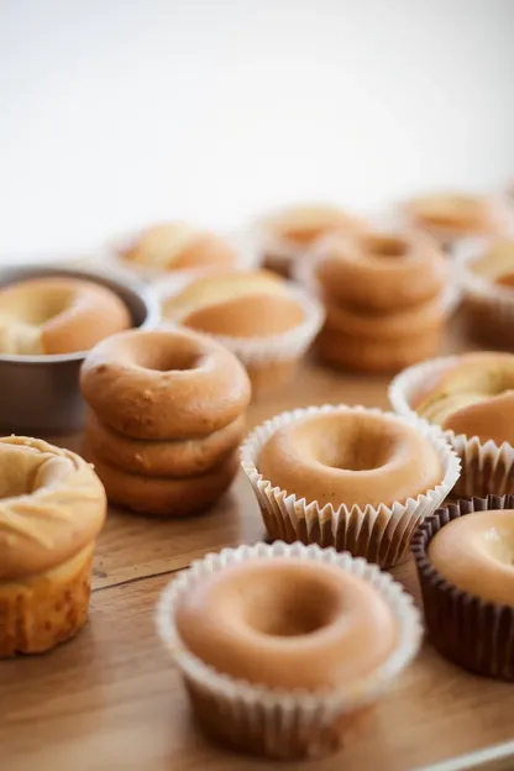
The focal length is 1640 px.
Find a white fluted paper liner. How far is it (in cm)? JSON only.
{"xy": [277, 706], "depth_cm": 43.5}
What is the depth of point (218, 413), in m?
0.544
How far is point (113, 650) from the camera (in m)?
0.497
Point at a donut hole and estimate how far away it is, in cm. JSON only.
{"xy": [290, 607], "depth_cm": 46.6}
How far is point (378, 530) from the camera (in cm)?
52.5
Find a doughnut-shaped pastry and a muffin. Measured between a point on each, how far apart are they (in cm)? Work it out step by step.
Doughnut-shaped pastry: pixel (287, 624), depth: about 46.6 cm
Muffin: pixel (286, 645), depth: about 44.2 cm
Gap in the image plane: about 0.2 cm
Depth gap = 46.6 - 44.2 = 2.4 cm
Straight-line distance = sqrt(gap in the image plane^2 + depth gap^2) = sqrt(0.2^2 + 2.4^2) = 2.4 cm
